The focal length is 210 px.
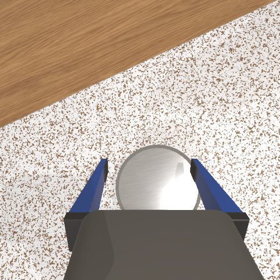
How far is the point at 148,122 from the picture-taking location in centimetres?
25.6

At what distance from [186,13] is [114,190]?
0.981 m

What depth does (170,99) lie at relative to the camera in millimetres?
258

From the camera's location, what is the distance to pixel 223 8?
0.949 metres

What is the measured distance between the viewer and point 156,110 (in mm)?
257

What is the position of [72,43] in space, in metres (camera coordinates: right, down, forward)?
(-0.316, -0.449, 0.998)

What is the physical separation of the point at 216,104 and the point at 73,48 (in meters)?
0.924

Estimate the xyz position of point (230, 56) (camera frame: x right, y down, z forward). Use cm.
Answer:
(10.8, -10.1, 25.9)

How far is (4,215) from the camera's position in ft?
0.838

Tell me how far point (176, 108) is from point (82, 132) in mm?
117

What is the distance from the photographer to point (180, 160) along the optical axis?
21.0cm

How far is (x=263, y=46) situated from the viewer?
25.6 cm

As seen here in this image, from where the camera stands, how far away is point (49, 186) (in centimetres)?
25.5
